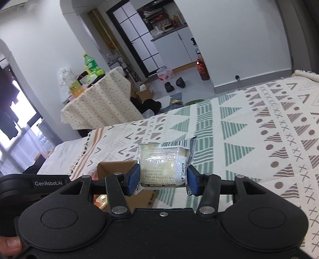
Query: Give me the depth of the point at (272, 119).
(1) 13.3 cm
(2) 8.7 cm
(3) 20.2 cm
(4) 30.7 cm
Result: 4
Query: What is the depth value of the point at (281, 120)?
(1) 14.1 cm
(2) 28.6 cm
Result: 2
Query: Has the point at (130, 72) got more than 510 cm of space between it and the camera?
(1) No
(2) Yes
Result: 1
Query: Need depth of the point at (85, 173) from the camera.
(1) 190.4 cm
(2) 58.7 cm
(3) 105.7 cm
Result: 2
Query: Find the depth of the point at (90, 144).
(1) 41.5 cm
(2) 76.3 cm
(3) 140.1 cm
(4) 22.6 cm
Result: 2
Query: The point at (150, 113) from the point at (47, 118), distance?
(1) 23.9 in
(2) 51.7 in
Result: 2
